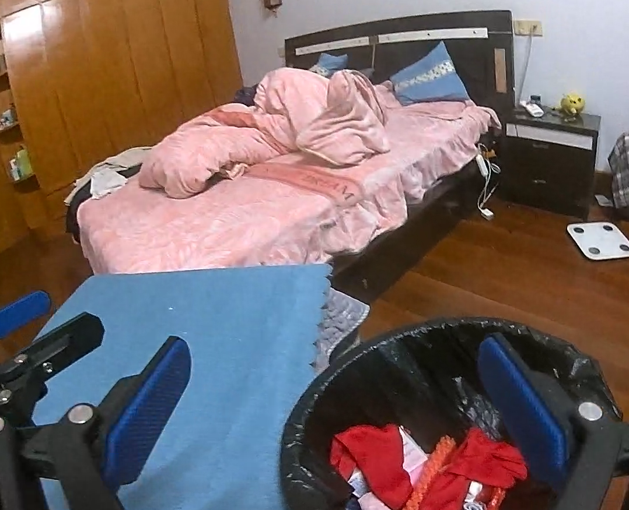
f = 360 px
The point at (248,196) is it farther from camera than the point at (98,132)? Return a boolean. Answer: false
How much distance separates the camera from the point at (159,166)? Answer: 1.25 m
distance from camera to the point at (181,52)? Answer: 2.97 m
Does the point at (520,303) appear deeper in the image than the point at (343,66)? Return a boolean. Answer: false
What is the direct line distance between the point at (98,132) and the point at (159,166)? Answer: 2.14 m
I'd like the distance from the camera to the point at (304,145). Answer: 1.21 m
